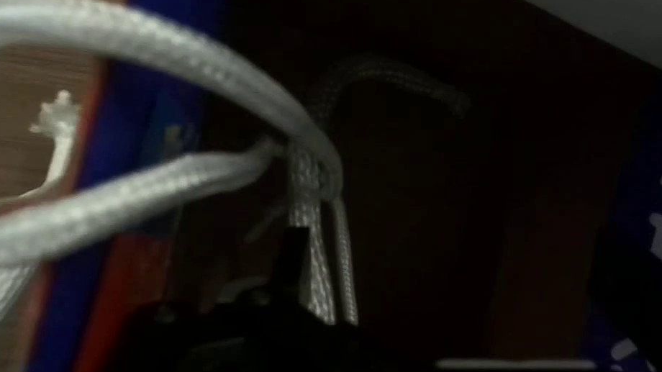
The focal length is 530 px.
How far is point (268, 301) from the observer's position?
0.379ft

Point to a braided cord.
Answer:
[101, 220]

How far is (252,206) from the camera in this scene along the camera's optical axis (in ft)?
1.027

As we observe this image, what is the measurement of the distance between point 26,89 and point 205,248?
0.130 metres

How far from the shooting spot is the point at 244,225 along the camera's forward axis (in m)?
0.314

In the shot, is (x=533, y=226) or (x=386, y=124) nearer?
(x=533, y=226)

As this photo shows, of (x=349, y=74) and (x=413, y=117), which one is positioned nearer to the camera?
(x=349, y=74)

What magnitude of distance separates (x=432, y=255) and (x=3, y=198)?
24.5 cm

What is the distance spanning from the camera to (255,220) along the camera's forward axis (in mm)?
314

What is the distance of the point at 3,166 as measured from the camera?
29.8cm

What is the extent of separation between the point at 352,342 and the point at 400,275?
238mm

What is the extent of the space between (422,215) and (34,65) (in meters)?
0.238

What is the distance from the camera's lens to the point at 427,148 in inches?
12.84

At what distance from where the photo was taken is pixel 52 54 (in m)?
0.297

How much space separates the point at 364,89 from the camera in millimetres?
317

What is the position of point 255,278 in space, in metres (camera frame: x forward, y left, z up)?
(0.313, 0.044, -0.054)

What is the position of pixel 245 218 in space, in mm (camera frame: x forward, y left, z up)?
(313, 50, -19)
